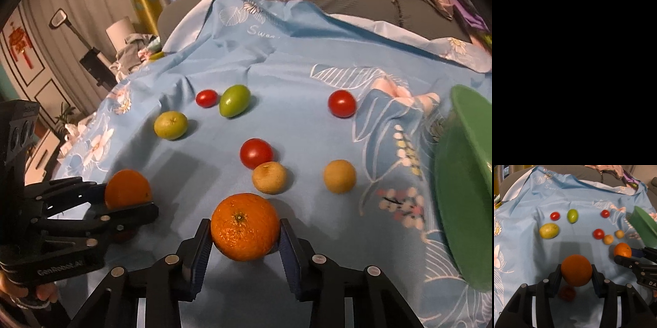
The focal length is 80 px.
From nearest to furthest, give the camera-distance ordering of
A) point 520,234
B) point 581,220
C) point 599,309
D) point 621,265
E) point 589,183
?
point 599,309, point 621,265, point 520,234, point 581,220, point 589,183

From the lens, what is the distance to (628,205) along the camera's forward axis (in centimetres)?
40.8

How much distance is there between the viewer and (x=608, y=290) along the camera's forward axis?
60mm

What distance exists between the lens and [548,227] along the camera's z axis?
0.153 metres

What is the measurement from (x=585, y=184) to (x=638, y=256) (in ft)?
1.711

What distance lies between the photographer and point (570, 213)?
19.4 centimetres

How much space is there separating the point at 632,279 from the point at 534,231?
9.06 inches

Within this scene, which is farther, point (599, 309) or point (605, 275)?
point (605, 275)

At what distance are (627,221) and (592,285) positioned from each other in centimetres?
23.2

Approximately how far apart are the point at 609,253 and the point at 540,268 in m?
0.153

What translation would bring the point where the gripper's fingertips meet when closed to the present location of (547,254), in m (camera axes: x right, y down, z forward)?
(-0.061, -0.019, 0.021)

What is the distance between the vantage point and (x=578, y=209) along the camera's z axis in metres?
0.235

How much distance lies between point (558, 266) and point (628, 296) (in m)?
0.095

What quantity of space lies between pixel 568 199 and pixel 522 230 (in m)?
0.216

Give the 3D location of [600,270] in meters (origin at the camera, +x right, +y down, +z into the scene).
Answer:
(0.050, 0.049, 0.147)

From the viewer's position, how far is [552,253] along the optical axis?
0.507 feet

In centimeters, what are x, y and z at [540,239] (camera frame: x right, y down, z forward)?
(-7.7, -1.4, 15.4)

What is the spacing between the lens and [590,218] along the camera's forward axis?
233mm

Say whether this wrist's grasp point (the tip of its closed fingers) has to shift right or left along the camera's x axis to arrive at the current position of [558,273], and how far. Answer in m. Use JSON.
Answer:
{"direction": "left", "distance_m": 0.025}

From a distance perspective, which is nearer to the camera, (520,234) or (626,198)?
(520,234)

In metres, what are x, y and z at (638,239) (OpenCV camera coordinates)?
(0.189, -0.023, 0.175)

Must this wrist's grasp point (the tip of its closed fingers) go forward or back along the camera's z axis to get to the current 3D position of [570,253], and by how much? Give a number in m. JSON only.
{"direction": "forward", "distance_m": 0.029}

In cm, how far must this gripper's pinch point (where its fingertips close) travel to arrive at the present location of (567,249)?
5.0

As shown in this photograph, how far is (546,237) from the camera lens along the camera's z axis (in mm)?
158

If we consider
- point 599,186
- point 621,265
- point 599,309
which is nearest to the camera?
point 599,309

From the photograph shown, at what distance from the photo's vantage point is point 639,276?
74 mm
